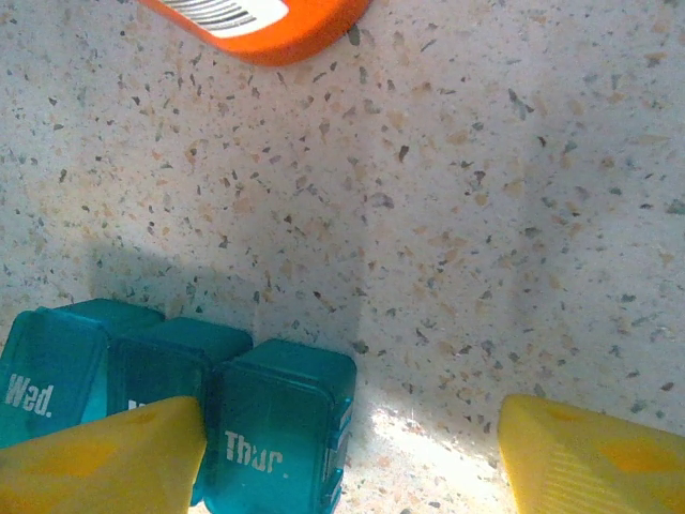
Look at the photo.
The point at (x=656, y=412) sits 9 cm from the camera.
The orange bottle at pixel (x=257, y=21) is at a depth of 8 cm.
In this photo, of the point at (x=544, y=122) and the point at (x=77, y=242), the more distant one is the point at (x=77, y=242).
